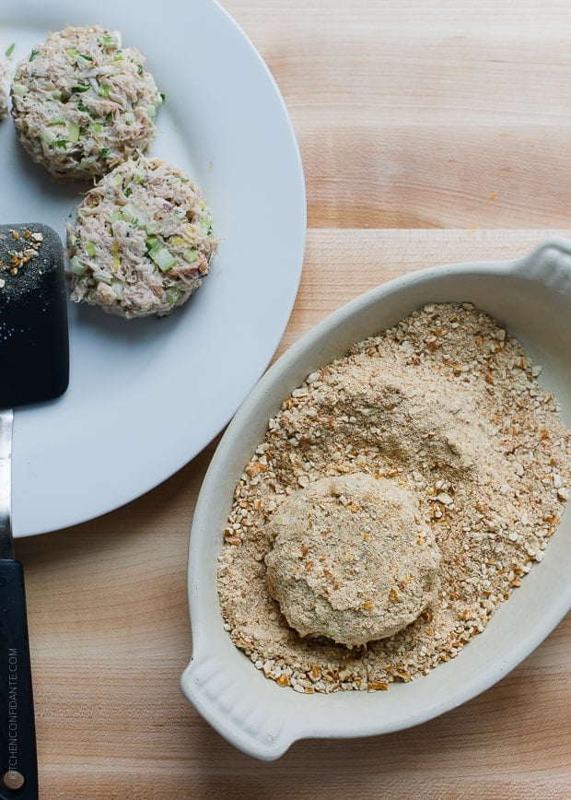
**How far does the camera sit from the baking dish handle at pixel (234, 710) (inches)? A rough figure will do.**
roughly 18 in

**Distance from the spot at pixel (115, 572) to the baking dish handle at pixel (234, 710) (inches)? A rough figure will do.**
roughly 5 in

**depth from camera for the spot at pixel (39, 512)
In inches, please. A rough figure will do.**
roughly 21 in

